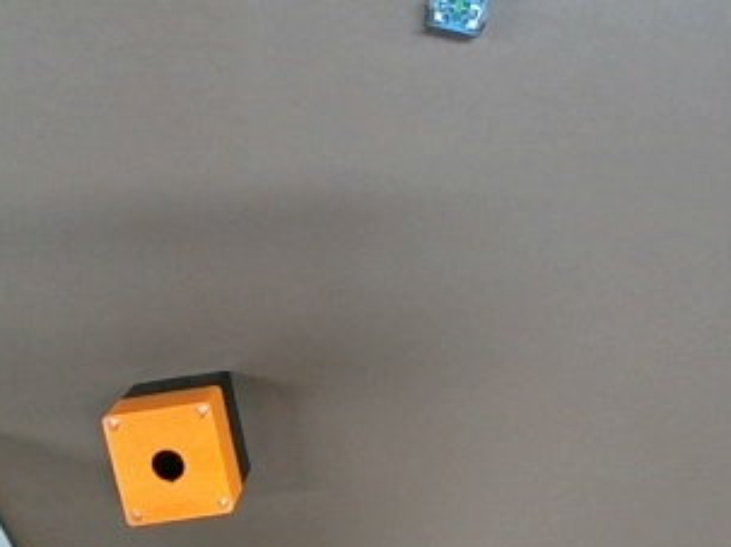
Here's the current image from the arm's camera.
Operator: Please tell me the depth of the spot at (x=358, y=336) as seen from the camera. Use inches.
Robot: ~25.2 inches
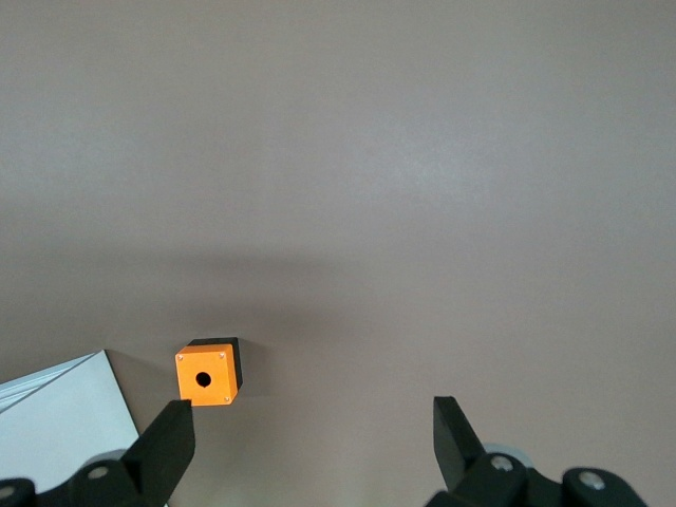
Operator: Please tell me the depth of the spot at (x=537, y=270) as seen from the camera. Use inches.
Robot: ~23.2 inches
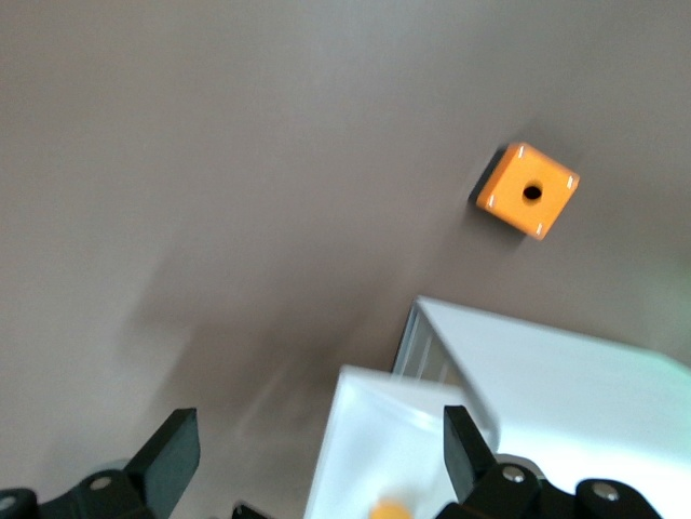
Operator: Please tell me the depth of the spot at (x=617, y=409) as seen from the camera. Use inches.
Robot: ~13.0 inches
